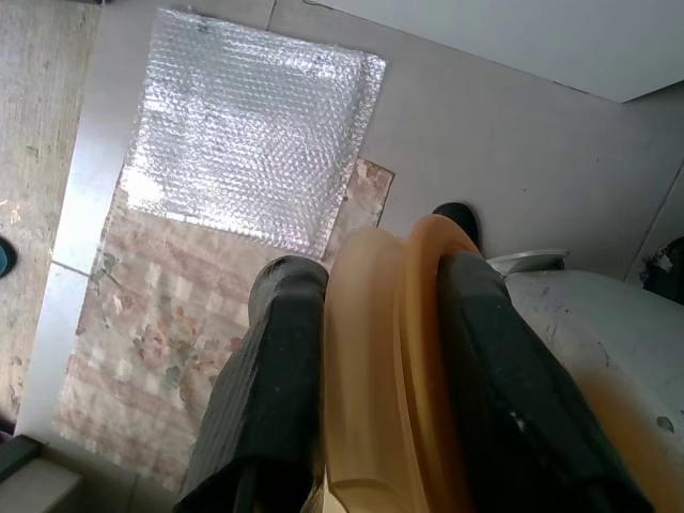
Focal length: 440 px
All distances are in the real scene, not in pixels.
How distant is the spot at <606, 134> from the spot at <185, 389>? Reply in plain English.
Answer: Looks like 0.742 meters.
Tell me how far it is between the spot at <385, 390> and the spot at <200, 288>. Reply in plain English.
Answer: Estimated: 0.655 meters.
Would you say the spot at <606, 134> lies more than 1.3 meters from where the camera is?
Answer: no
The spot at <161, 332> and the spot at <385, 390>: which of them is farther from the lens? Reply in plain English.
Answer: The spot at <161, 332> sits farther back.
